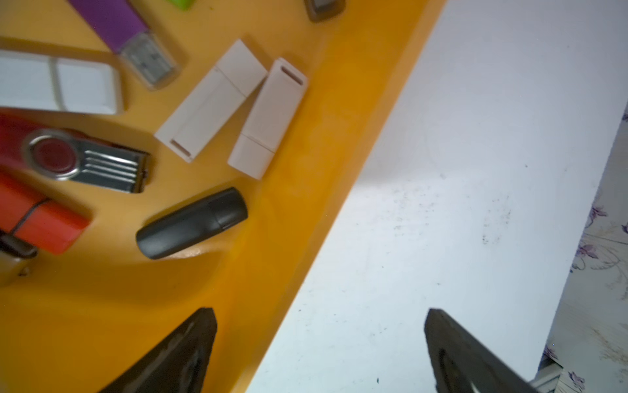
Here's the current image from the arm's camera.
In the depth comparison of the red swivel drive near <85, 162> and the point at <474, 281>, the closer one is the red swivel drive near <85, 162>.
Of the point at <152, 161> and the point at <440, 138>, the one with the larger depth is the point at <440, 138>.
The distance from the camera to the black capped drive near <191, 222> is 0.11 m.
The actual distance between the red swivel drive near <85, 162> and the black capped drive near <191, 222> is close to 0.05 m.
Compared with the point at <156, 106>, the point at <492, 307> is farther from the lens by 0.14 m.
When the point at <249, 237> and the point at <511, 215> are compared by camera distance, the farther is the point at <511, 215>.
